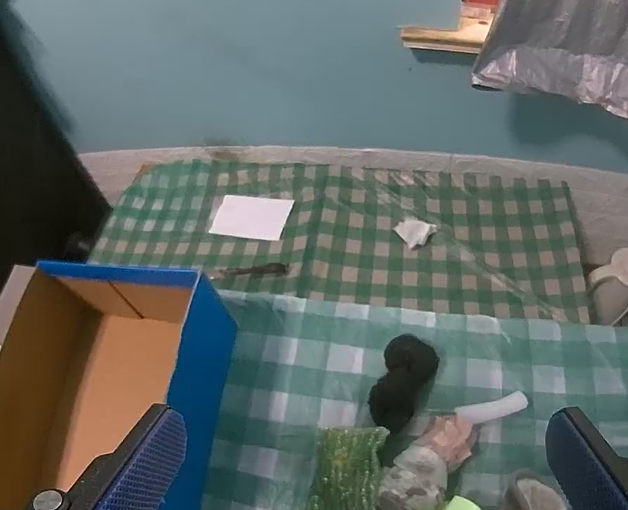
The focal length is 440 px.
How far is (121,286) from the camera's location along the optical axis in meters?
0.429

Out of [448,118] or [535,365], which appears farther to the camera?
[448,118]

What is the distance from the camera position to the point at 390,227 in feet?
3.051

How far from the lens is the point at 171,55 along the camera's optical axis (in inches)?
35.11

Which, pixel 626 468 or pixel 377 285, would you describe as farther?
pixel 377 285

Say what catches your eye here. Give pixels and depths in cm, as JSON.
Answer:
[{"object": "crumpled tissue", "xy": [414, 232], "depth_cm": 90.4}, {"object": "white sock", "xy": [492, 409], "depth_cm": 35.8}, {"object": "white paper", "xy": [253, 217], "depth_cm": 102.1}, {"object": "black sock", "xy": [400, 383], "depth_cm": 36.4}, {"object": "white kettle", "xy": [616, 273], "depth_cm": 89.0}]

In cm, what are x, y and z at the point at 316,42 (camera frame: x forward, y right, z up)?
(80.4, -0.5, 42.8)

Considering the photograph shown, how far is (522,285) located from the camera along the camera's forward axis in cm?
80.2

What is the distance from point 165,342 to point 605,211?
105.7cm

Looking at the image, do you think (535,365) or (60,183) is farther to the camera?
(60,183)

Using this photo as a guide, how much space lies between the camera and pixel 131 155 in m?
1.199

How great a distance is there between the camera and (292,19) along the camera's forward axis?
77.1cm

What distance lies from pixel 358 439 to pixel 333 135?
0.792m

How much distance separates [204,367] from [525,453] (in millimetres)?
309

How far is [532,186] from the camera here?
922 millimetres

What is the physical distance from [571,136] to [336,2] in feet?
1.879

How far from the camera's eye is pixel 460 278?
0.839 meters

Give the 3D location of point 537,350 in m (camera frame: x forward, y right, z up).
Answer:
(0.394, 0.226, -0.096)
